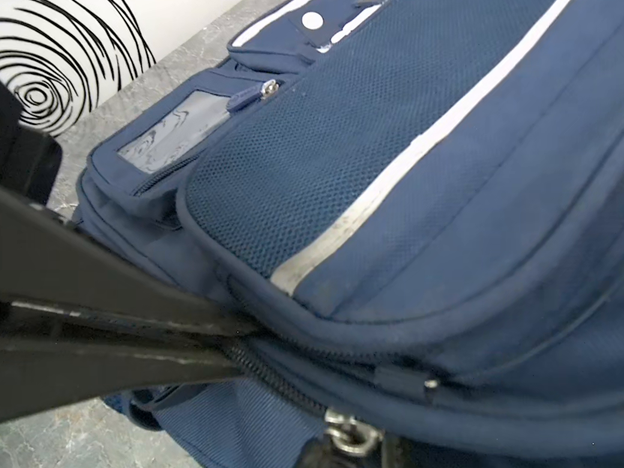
The spot at pixel 90,398 and the spot at pixel 134,113: which of them is farther from the lens?
A) the spot at pixel 90,398
B) the spot at pixel 134,113
B
If I drew a straight line from the spot at pixel 382,243 to the spot at pixel 418,252, how long would it be? A rough figure will do.
10 mm.
What's nearer the camera in this picture, the spot at pixel 418,252 or the spot at pixel 75,139?
A) the spot at pixel 75,139
B) the spot at pixel 418,252
B
Does the gap between the lens and the spot at pixel 226,184 exceed 70 mm?
A) No
B) Yes
B
Roughly how far is the spot at pixel 524,149 from the spot at pixel 226,184 in the actual scene?
A) 65 mm
B) 135 mm
C) 194 mm
D) 94 mm
D
Estimate the true distance between the spot at pixel 134,113 and the spot at pixel 90,398.
A) 422 mm
B) 253 mm
A
what depth is the spot at pixel 524,149 at
A) 307 mm
B) 174 mm
C) 98 mm
D) 543 mm
C
